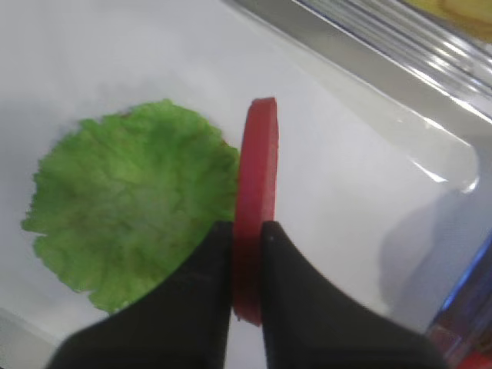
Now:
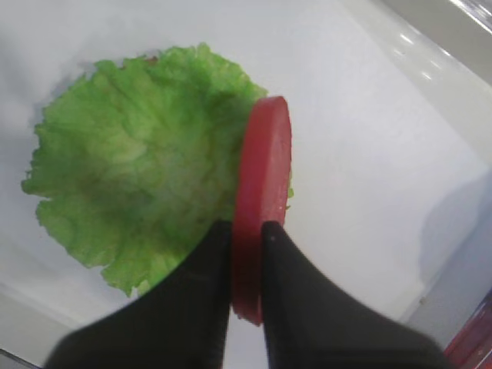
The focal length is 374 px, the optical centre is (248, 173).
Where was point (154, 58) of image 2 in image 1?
[128, 113]
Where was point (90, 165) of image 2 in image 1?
[78, 204]
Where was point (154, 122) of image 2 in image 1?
[130, 164]
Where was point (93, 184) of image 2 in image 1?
[81, 220]
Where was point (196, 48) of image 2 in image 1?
[161, 103]
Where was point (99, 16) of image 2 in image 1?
[85, 83]
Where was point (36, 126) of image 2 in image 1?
[34, 175]
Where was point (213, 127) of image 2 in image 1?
[179, 166]
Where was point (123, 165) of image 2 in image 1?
[105, 202]
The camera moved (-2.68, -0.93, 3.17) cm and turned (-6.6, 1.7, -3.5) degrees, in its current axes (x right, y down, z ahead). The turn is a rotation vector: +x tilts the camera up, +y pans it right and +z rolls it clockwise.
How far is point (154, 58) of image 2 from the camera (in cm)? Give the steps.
Same point in image 1: (128, 113)
Lens distortion: small
With the camera's turn undone = (128, 113) rotated by (6.6, -1.7, 3.5) degrees = (118, 59)
Shift in x = 118 - 154 = -36 px
Pixels from centre = 118 - 248 = -130 px
Depth = (focal length × move right - pixels from centre × move ahead) / shift = (374 × (-2.68) - (-130) × 3.17) / (-36) = (-1002.32 - (-412.1)) / (-36) = -590.22 / (-36) = 16.4 cm
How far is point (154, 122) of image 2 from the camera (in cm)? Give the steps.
Same point in image 1: (130, 164)
Lens distortion: small
With the camera's turn undone = (130, 164) rotated by (6.6, -1.7, 3.5) degrees = (118, 113)
Shift in x = 118 - 154 = -36 px
Pixels from centre = 118 - 248 = -130 px
Depth = (focal length × move right - pixels from centre × move ahead) / shift = (374 × (-2.68) - (-130) × 3.17) / (-36) = (-1002.32 - (-412.1)) / (-36) = -590.22 / (-36) = 16.4 cm
